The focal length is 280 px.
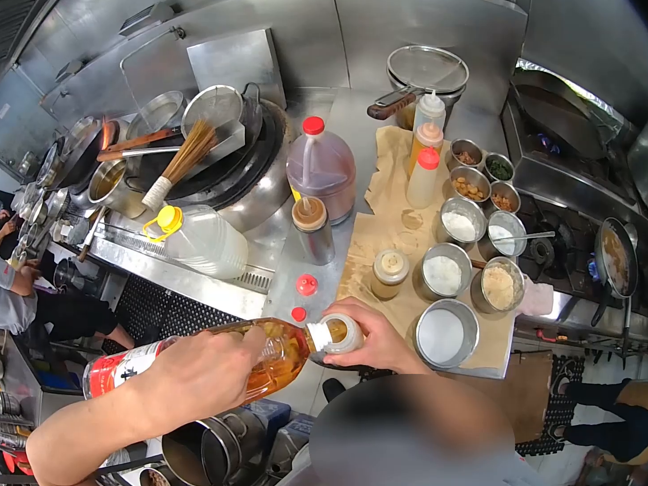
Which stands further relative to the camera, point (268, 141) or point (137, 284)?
point (137, 284)

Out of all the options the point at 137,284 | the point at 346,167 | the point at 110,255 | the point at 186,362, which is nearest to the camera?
the point at 186,362

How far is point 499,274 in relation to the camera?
579 millimetres

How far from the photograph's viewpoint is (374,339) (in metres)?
0.357

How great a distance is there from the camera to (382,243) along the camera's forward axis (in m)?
0.682

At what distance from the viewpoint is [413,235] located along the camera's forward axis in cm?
68.5

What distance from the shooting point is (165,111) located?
103.9 centimetres

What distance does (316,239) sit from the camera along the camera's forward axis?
1.885 ft

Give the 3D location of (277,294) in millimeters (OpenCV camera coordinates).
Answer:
(-114, 128, 664)

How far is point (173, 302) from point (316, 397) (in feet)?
3.590

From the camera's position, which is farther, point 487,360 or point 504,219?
point 504,219

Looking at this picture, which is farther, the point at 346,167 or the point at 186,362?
the point at 346,167

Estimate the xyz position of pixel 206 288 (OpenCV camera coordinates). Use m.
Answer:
(-0.323, 0.126, 0.708)

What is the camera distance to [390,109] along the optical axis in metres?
0.423

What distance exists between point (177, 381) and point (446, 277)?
600 mm

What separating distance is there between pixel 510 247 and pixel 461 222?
160 millimetres

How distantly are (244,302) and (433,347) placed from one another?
1.554ft

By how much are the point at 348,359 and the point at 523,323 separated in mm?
733

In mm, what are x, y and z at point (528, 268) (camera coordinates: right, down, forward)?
(605, 66, 641)

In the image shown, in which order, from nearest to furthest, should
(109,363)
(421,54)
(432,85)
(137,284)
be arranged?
(109,363) → (432,85) → (421,54) → (137,284)

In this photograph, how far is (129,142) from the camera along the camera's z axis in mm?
736

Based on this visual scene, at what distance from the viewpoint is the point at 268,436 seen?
921 mm

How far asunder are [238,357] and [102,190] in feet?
3.585
